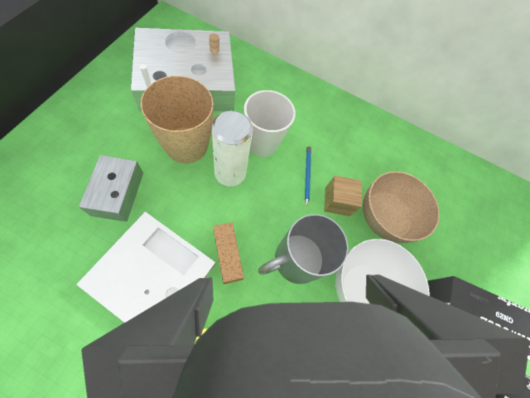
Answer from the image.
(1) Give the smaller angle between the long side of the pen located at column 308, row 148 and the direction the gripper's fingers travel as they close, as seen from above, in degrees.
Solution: 84°
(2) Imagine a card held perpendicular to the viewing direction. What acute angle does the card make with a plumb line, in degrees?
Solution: 66°
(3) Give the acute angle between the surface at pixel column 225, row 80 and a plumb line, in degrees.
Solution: 90°
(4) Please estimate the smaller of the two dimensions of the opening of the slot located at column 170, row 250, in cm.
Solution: 3.3 centimetres
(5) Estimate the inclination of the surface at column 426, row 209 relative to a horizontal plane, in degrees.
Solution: 78°
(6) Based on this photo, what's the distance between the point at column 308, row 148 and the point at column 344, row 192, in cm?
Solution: 11.8 centimetres
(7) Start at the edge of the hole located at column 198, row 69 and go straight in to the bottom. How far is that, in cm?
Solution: 0.8 centimetres
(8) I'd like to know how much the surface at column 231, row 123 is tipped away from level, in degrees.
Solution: 0°
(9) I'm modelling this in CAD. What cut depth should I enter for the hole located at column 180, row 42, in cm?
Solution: 0.8 centimetres
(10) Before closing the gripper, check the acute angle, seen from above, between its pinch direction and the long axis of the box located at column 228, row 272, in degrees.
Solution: 77°
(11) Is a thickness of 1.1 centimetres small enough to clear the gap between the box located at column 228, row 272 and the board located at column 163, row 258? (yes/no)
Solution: no
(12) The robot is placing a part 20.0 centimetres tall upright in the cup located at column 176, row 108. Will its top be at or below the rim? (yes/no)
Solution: no
